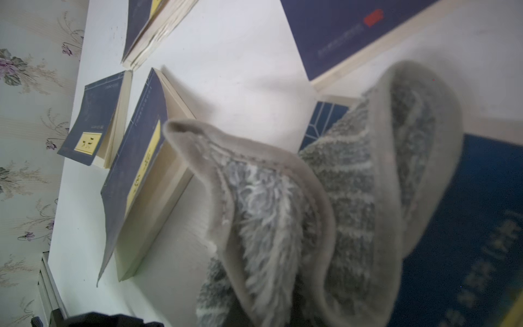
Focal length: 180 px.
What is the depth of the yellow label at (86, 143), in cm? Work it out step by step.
True size ≈ 3.0 cm
Edge pixels: (83, 152), (92, 132)
Apparent size = √((92 − 83)² + (152 − 132)²) = 22 px
Depth = focal length × true size ÷ apparent size = 180 × 3.0 ÷ 22 = 24.5 cm
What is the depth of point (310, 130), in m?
0.10
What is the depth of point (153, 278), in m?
0.18
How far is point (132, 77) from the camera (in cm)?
25.1
